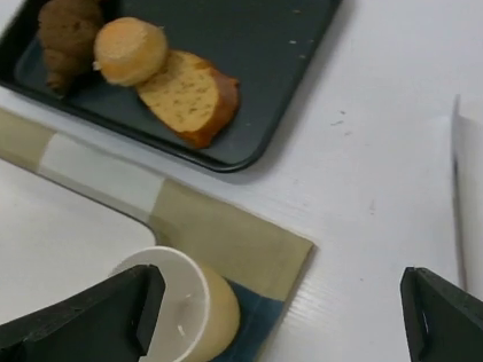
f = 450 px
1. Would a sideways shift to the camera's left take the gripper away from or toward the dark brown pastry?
toward
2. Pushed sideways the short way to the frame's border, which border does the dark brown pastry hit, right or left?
left
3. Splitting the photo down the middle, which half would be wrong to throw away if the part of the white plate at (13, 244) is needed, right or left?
left
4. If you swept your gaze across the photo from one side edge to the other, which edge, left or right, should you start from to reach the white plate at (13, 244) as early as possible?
left
